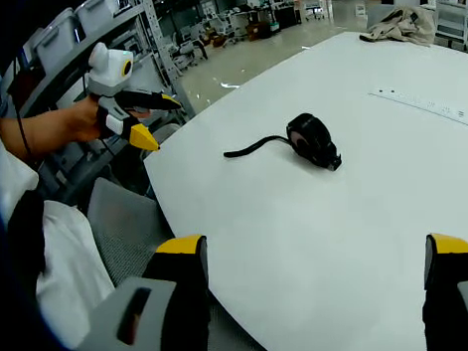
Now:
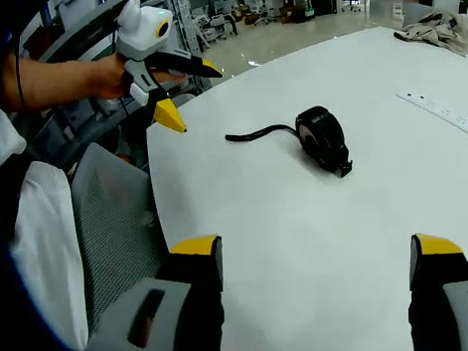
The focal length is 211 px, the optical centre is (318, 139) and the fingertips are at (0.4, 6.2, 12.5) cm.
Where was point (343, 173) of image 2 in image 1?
[334, 167]
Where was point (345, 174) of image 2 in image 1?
[336, 168]
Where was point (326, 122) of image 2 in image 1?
[313, 125]
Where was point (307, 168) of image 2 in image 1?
[303, 169]
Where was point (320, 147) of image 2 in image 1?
[311, 147]
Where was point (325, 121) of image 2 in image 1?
[312, 124]
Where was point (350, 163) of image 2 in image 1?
[339, 157]
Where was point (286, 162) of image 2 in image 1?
[283, 167]
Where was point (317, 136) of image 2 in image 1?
[307, 138]
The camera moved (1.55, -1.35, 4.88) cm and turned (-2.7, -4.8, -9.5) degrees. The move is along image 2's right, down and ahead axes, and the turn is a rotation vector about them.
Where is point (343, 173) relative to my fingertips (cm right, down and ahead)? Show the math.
Match in image 1: (334, 167)
Lens distortion: small
Corrected for the turn = (334, 167) rotated by (2.7, 4.8, 9.5) degrees = (348, 161)
Parallax in y = 161 - 173 = -12 px
Pixels from centre = 161 - 139 = 22 px
Depth = (focal length · move down - pixels from centre · move ahead) / parallax = (211 · (-1.35) - 22 · 4.88) / (-12) = (-284.85 - 107.36) / (-12) = -392.21 / (-12) = 32.7 cm
Right of the camera = (x - centre x) · depth / focal length = (343 - 318) · 32.7 / 211 = 3.9 cm
Down from the camera = (y - centre y) · depth / focal length = (173 - 139) · 32.7 / 211 = 5.3 cm
Offset = (right, down, depth) - fingertips = (3.9, 5.3, 32.7) - (0.4, 6.2, 12.5) = (3.5, -0.9, 20.2) cm
Would the fingertips close on that exact spot? no
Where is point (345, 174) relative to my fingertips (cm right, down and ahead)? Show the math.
Match in image 1: (336, 168)
Lens distortion: small
Corrected for the turn = (336, 168) rotated by (2.7, 4.8, 9.5) degrees = (349, 162)
Parallax in y = 162 - 174 = -12 px
Pixels from centre = 162 - 139 = 23 px
Depth = (focal length · move down - pixels from centre · move ahead) / parallax = (211 · (-1.35) - 23 · 4.88) / (-12) = (-284.85 - 112.24) / (-12) = -397.09 / (-12) = 33.1 cm
Right of the camera = (x - centre x) · depth / focal length = (345 - 318) · 33.1 / 211 = 4.2 cm
Down from the camera = (y - centre y) · depth / focal length = (174 - 139) · 33.1 / 211 = 5.5 cm
Offset = (right, down, depth) - fingertips = (4.2, 5.5, 33.1) - (0.4, 6.2, 12.5) = (3.8, -0.7, 20.6) cm
Would the fingertips close on that exact spot? no
